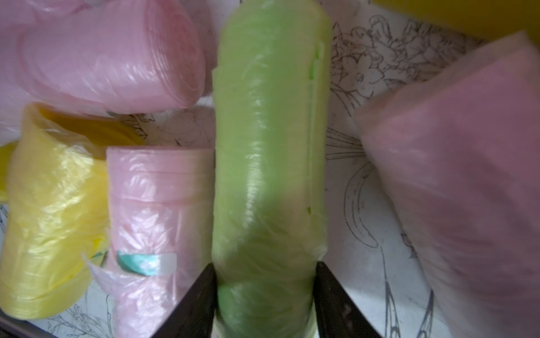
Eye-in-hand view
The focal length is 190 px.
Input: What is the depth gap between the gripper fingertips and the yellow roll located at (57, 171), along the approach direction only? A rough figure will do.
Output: 2cm.
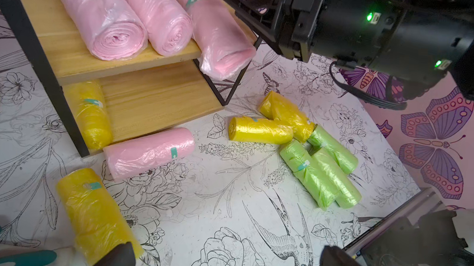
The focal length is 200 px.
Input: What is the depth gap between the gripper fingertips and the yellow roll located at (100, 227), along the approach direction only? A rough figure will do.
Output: 12cm.
